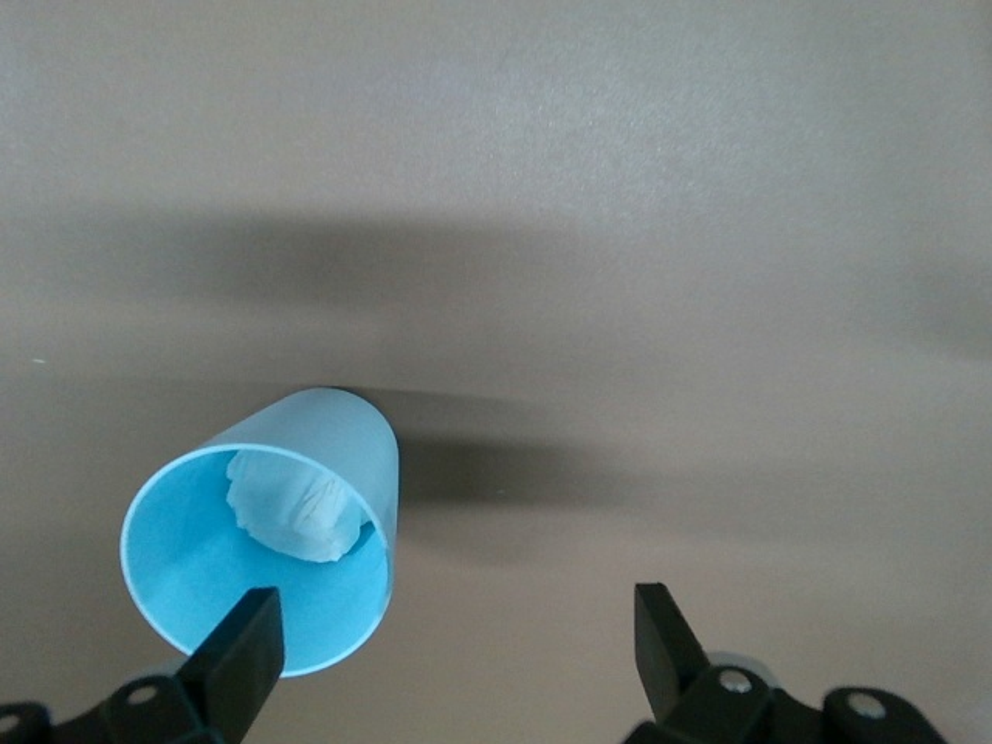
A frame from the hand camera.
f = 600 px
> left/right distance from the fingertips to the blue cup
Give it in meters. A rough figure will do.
Left by 0.09 m.
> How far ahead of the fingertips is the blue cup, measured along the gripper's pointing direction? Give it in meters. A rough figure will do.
0.04 m.
